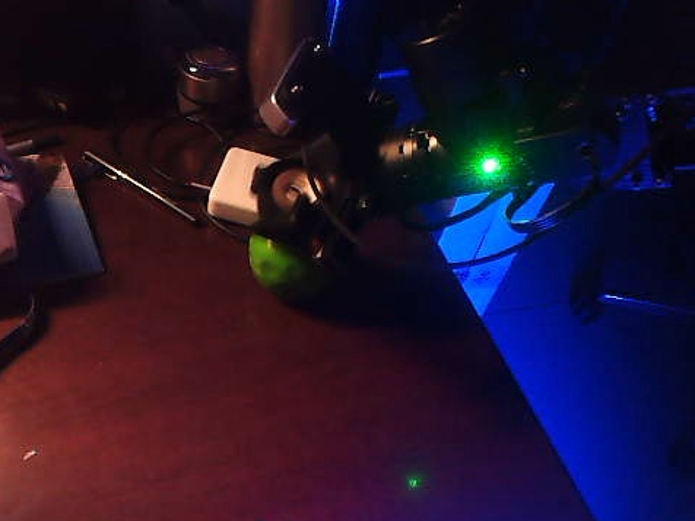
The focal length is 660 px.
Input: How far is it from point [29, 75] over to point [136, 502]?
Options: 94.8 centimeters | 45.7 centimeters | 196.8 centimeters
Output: 45.7 centimeters
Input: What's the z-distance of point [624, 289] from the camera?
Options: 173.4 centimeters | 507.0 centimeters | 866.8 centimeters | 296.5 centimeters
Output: 173.4 centimeters
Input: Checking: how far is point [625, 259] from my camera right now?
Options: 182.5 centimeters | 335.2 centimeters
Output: 182.5 centimeters
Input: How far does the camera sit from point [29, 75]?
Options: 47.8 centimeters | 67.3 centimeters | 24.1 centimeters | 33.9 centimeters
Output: 67.3 centimeters
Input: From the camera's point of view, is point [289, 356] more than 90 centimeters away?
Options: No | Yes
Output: No
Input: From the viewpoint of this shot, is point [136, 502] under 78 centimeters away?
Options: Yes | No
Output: Yes
